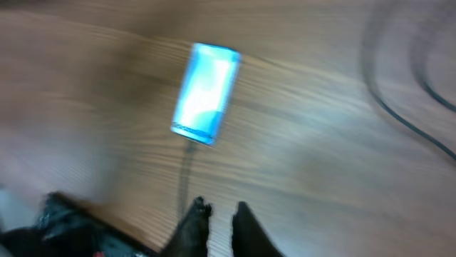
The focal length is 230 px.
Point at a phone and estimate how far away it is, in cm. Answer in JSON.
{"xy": [209, 77], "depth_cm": 37.6}
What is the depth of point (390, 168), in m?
0.296
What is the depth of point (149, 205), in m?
0.412
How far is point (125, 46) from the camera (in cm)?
44.6
